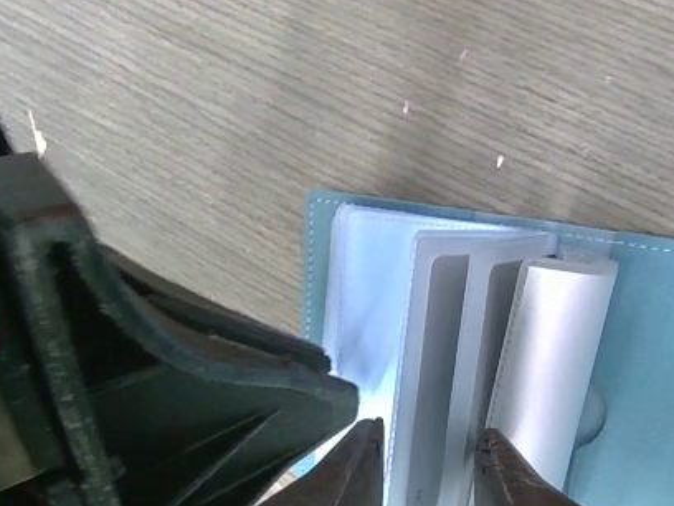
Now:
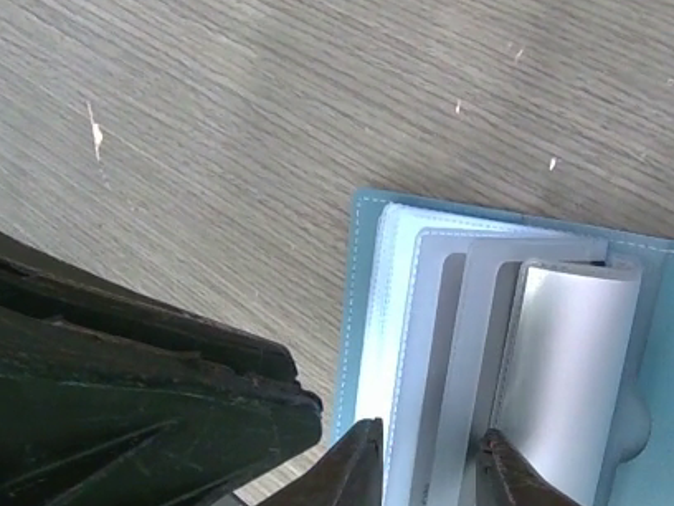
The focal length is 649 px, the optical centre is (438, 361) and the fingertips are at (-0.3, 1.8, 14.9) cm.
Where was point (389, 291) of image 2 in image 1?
[345, 292]
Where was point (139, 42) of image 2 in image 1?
[80, 48]
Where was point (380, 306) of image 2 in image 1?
[338, 307]
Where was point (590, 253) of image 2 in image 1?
[547, 248]
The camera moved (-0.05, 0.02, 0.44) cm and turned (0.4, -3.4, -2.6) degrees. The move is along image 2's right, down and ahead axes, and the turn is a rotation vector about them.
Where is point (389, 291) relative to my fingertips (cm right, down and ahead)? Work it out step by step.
Match in image 1: (345, 292)
Lens distortion: small
With the camera's turn undone = (345, 292) rotated by (-0.4, 3.4, 2.6) degrees = (387, 294)
Parallax in y = 294 − 291 = 3 px, too small to triangulate
Depth ≈ 20.1 cm
Right of the camera = (x − centre x) × depth ÷ focal length = (389 − 438) × 20.1 ÷ 649 = -1.5 cm
Down from the camera = (y − centre y) × depth ÷ focal length = (291 − 361) × 20.1 ÷ 649 = -2.2 cm
Offset = (right, down, depth) − fingertips = (-1.5, -2.2, 20.1) − (-0.3, 1.8, 14.9) = (-1.2, -4.0, 5.2) cm
Would the fingertips close on that exact spot? no
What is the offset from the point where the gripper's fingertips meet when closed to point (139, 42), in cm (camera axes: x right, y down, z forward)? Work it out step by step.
Match in image 1: (80, 48)
Lens distortion: small
With the camera's turn undone = (80, 48) rotated by (-0.4, 3.4, 2.6) degrees = (144, 48)
Parallax in y = 48 − 42 = 6 px, too small to triangulate
Depth ≈ 24.7 cm
Right of the camera ≈ -11.5 cm
Down from the camera ≈ -12.3 cm
Offset = (right, down, depth) − fingertips = (-11.5, -12.3, 24.7) − (-0.3, 1.8, 14.9) = (-11.2, -14.1, 9.8) cm
Would the fingertips close on that exact spot? no
